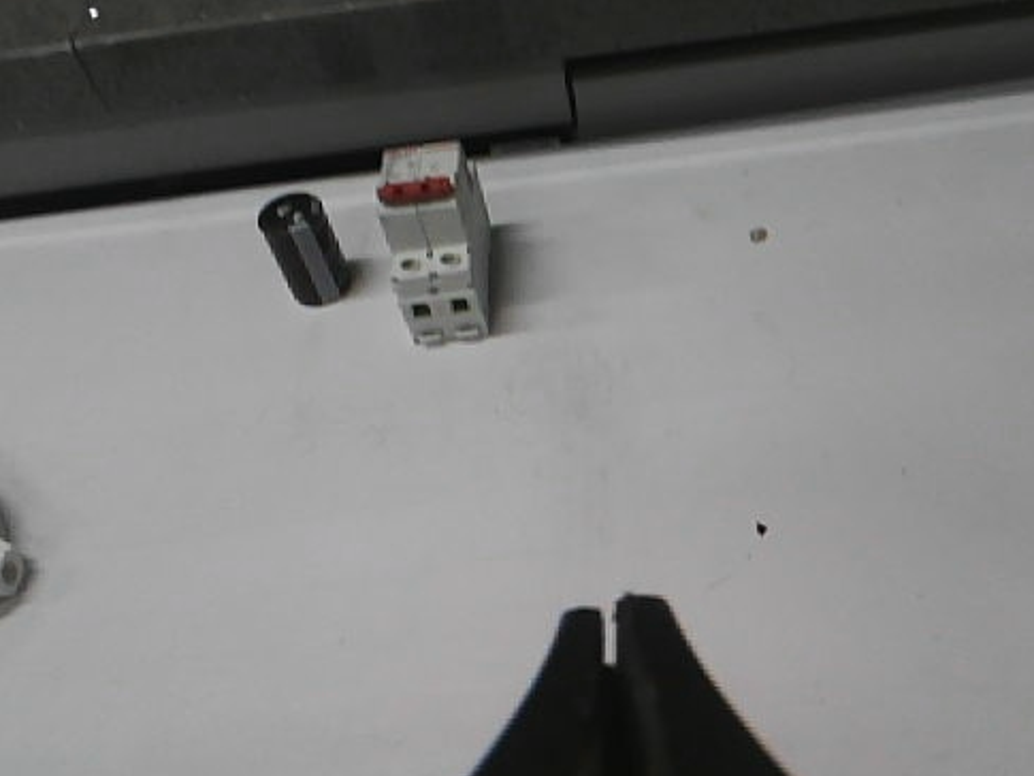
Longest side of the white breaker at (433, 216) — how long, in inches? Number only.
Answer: 3
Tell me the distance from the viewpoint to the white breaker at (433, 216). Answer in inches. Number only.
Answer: 17
